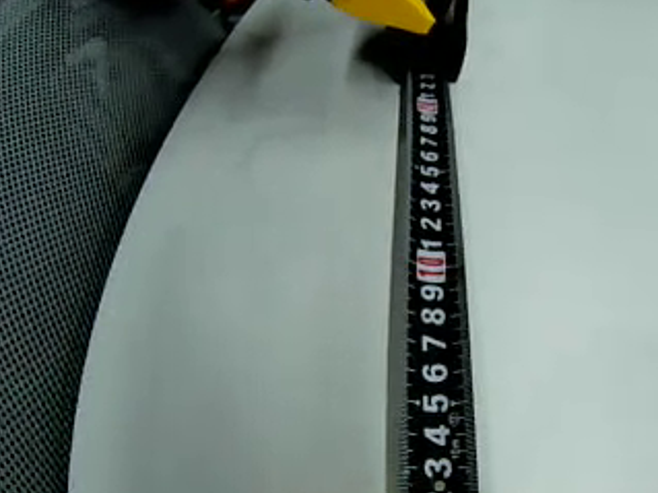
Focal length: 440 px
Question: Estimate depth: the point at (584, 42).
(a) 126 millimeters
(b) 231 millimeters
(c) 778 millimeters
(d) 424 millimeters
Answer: b

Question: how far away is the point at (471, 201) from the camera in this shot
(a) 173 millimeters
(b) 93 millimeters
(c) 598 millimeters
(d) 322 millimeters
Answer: a

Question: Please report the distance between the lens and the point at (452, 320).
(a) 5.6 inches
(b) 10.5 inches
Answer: a

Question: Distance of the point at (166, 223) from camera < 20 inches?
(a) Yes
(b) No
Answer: a

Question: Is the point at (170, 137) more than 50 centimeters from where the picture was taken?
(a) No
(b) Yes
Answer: a

